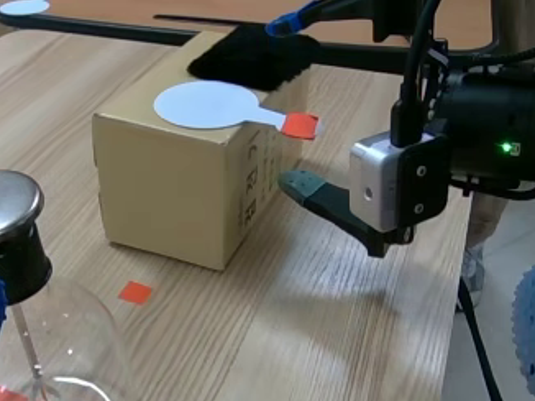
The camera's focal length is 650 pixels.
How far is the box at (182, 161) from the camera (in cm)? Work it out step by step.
Real size ≈ 13.2 cm
Opposite edges: (128, 88), (241, 240)
Apparent size = sqrt((241 - 128)^2 + (240 - 88)^2) = 189 px
Distance = focal length * real size / apparent size = 650 * 13.2 / 189 = 45.4 cm
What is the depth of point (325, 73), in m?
0.72
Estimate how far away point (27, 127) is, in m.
0.64
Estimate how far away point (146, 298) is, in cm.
44.2
